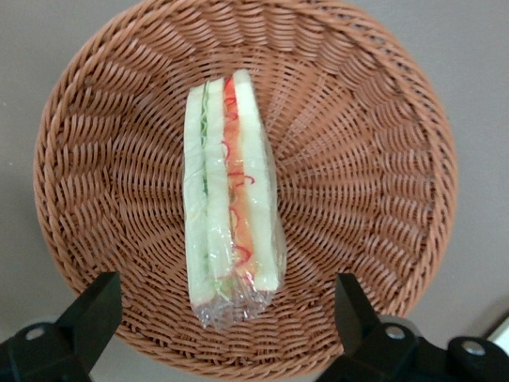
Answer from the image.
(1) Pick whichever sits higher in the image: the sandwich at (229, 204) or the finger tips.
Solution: The sandwich at (229, 204).
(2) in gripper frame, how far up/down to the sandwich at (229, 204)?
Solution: 0.023 metres up.
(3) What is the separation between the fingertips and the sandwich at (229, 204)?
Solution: ~0.047 metres.
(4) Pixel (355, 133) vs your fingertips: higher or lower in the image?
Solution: Higher.
